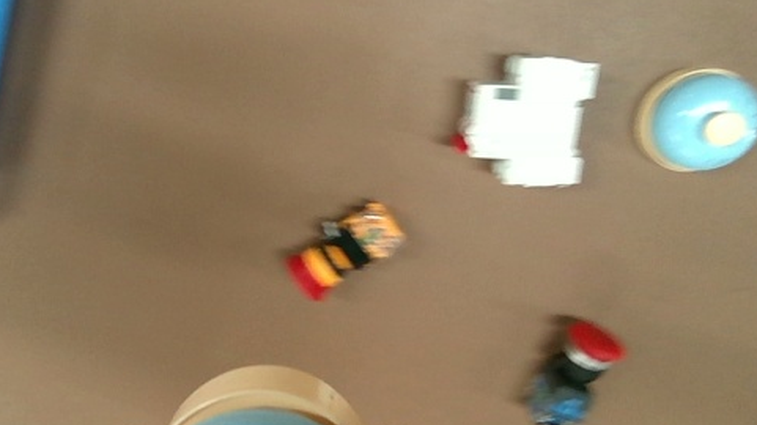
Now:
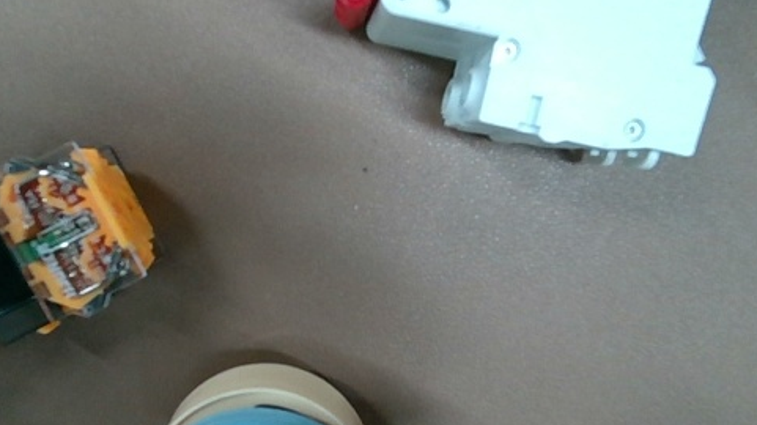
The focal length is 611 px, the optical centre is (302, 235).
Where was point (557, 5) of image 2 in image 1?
[526, 147]
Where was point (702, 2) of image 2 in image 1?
[571, 139]
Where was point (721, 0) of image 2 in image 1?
[595, 110]
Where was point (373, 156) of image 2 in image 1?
[471, 185]
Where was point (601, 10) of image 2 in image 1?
[540, 146]
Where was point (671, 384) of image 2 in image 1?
[596, 250]
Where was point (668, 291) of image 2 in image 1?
[589, 216]
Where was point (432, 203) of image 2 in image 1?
[495, 199]
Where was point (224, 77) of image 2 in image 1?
[413, 167]
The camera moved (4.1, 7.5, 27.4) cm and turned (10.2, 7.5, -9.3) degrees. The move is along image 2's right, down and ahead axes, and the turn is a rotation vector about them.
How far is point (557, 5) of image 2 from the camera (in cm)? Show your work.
Same point in image 1: (526, 147)
Lens distortion: small
Corrected for the turn = (526, 147) rotated by (-10.2, -7.5, 9.3) degrees = (440, 287)
Shift in y = 287 − 5 = 282 px
Pixels from centre = 287 − 235 = 52 px
Depth = (focal length × move down − pixels from centre × move ahead) ÷ shift = (611 × 7.5 − 52 × 27.4) ÷ 282 = (4582.5 − 1424.8) ÷ 282 = 3157.7 ÷ 282 = 11.2 cm
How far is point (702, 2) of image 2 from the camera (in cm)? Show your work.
Same point in image 1: (571, 139)
Lens distortion: small
Corrected for the turn = (571, 139) rotated by (-10.2, -7.5, 9.3) degrees = (482, 286)
Shift in y = 286 − 2 = 284 px
Pixels from centre = 286 − 235 = 51 px
Depth = (focal length × move down − pixels from centre × move ahead) ÷ shift = (611 × 7.5 − 51 × 27.4) ÷ 284 = (4582.5 − 1397.4) ÷ 284 = 3185.1 ÷ 284 = 11.2 cm
